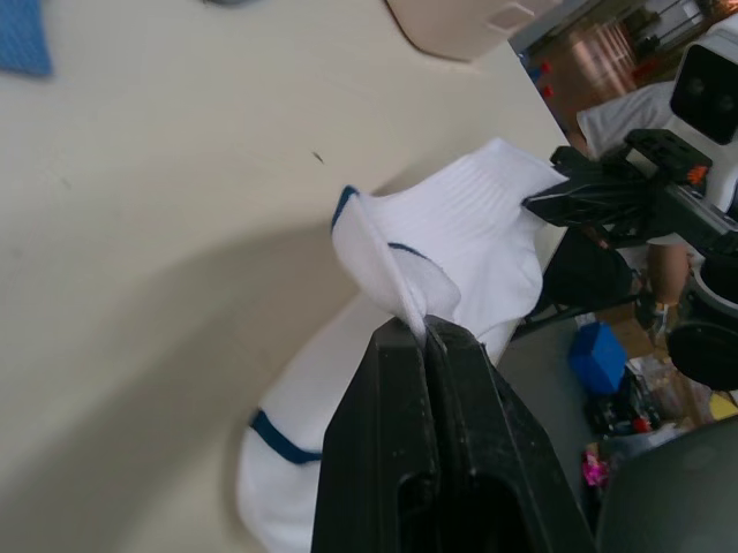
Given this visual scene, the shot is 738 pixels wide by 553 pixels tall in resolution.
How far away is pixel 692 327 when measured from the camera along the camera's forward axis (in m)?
0.32

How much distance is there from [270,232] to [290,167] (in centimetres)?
4.6

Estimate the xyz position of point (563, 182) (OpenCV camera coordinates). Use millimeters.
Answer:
(97, -46, 227)

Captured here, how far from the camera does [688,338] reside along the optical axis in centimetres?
32.8

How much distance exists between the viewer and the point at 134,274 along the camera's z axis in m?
0.15

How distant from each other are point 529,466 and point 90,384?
126mm

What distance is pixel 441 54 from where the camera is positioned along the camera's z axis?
0.43 meters

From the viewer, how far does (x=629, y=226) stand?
0.24m

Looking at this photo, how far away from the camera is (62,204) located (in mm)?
149

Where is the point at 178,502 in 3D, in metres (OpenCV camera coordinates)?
(-0.057, 0.068, 0.134)

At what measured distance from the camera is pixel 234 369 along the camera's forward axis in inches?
6.48

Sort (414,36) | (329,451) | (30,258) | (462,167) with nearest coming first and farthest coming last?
(329,451) < (30,258) < (462,167) < (414,36)

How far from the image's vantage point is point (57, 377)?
0.416 feet

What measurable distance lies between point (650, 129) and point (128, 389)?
10.79 inches

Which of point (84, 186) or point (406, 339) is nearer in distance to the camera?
point (406, 339)

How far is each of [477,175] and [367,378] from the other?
0.17 meters

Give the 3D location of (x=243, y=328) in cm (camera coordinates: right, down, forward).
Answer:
(-4.8, 2.1, 17.4)

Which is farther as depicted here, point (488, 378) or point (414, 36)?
point (414, 36)

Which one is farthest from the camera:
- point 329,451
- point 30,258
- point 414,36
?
point 414,36

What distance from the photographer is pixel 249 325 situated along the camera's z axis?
177 mm

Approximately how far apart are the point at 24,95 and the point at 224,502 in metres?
0.15

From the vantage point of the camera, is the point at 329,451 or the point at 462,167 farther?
the point at 462,167

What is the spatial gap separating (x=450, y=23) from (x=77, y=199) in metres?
0.35
